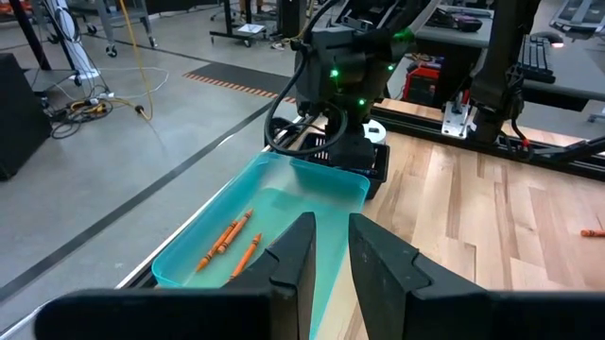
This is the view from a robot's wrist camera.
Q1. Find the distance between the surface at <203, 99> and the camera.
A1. 2.77 meters

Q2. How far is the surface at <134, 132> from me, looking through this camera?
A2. 2.28 meters

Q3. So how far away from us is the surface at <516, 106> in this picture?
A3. 0.57 meters

